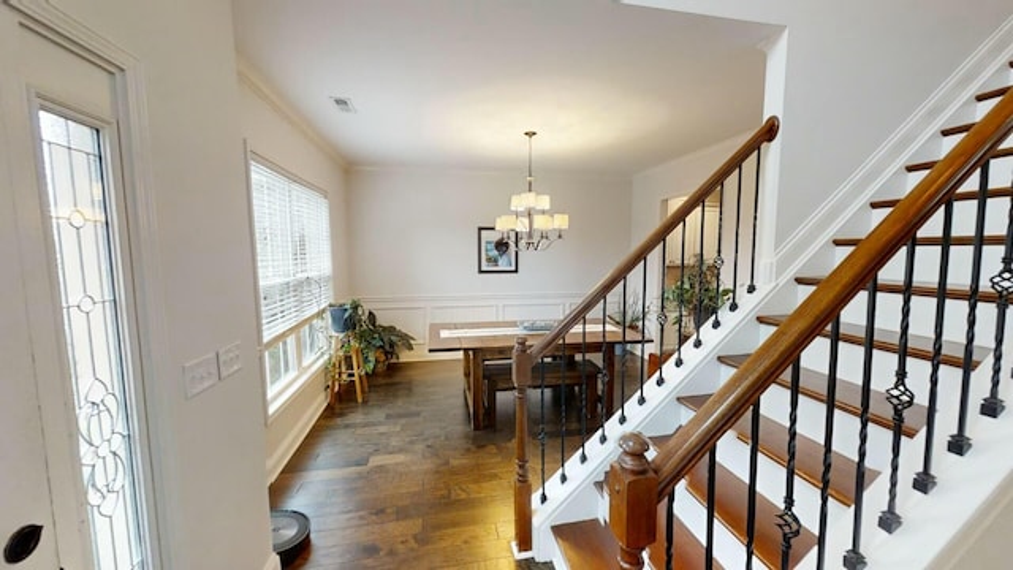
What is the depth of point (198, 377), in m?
1.364
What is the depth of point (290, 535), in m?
2.098
